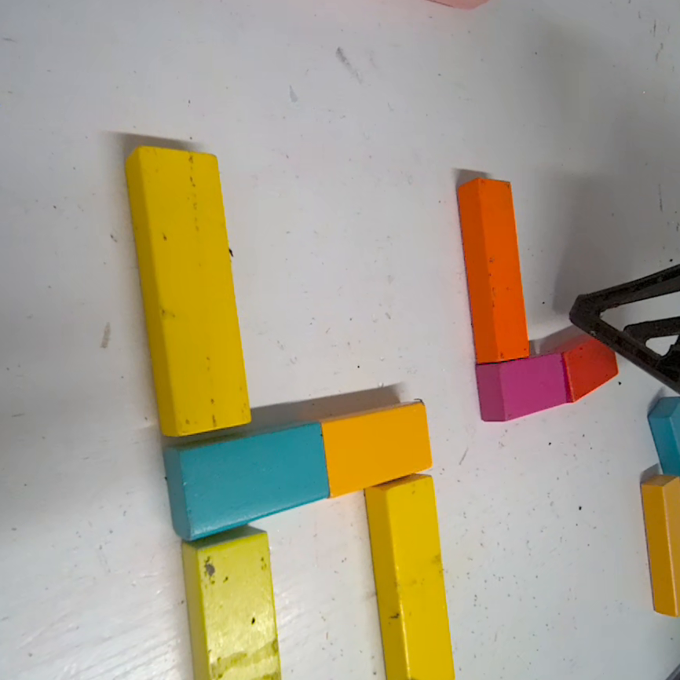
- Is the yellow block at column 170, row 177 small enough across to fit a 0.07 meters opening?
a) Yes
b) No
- a)
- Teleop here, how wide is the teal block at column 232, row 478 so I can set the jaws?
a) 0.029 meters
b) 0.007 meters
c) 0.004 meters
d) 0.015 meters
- a)
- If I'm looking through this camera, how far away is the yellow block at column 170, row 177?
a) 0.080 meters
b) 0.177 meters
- b)
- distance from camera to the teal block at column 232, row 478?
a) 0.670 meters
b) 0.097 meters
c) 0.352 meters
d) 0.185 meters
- d)
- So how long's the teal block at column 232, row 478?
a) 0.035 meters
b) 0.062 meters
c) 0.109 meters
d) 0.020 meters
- b)
